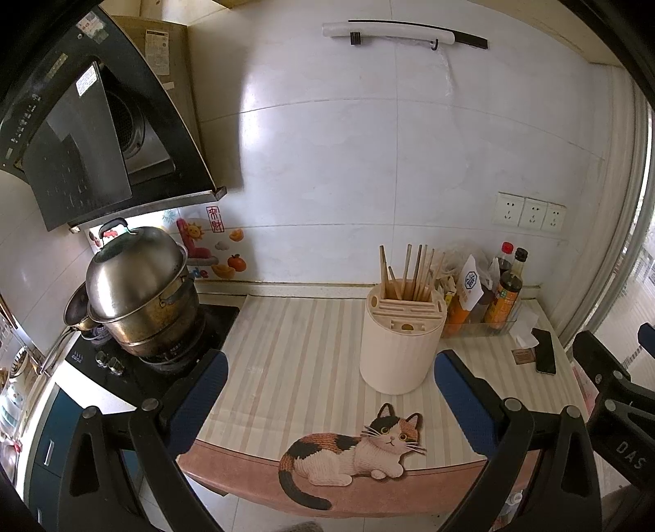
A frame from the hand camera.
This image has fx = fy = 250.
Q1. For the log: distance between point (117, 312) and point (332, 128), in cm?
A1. 59.4

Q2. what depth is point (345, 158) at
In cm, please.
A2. 50.0

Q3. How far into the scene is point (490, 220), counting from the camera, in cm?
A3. 53.8

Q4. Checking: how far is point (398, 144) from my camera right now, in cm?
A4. 46.5

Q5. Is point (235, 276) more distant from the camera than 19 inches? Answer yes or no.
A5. Yes.

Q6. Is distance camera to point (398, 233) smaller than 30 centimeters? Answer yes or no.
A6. No.

